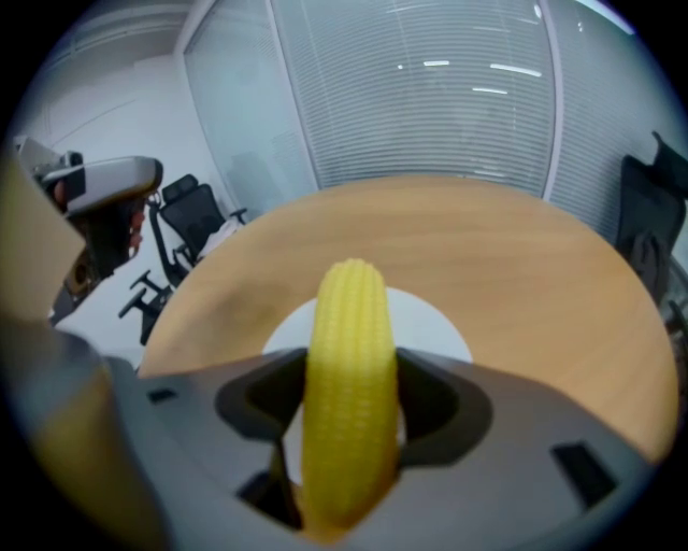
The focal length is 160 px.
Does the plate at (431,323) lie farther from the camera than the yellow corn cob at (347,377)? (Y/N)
Y
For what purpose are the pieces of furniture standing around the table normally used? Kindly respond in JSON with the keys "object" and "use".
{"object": "chair", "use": "sitting on"}
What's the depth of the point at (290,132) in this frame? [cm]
67.5
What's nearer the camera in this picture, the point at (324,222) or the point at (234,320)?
point at (234,320)
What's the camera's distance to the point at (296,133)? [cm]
66.2
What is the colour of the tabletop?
Light brown
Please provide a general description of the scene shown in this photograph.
A gripper holds an ear of corn above a round white item on a rounded wooden table. The surroundings appear to be an office or meeting room, with glass partitions, blinds and dark chairs. At the left, part of a hand is visible holding another device.
